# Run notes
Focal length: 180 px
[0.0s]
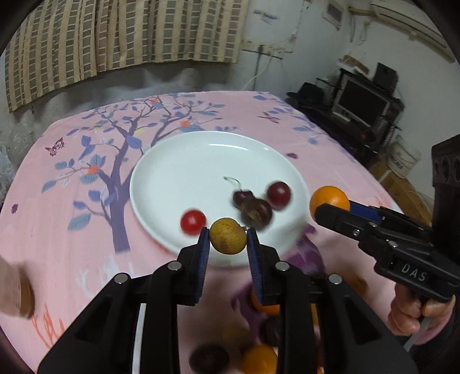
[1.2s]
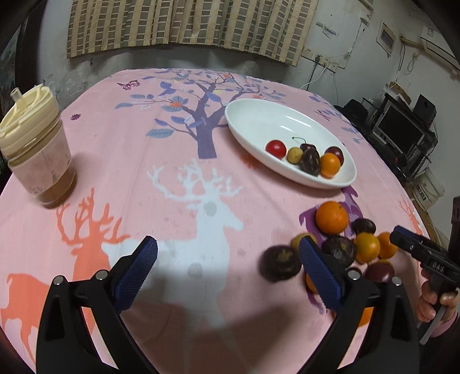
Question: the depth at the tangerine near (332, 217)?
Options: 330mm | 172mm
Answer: 172mm

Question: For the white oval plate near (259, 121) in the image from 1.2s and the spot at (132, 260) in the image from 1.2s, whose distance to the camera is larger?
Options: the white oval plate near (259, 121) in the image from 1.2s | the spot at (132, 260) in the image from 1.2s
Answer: the white oval plate near (259, 121) in the image from 1.2s

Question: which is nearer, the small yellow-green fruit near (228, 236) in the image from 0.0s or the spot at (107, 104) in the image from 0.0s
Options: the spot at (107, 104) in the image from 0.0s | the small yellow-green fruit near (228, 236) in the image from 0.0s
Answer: the small yellow-green fruit near (228, 236) in the image from 0.0s

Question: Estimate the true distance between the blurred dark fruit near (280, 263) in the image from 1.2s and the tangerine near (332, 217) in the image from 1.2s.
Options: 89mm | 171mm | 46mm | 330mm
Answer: 89mm

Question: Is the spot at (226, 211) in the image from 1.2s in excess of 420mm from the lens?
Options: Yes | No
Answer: No

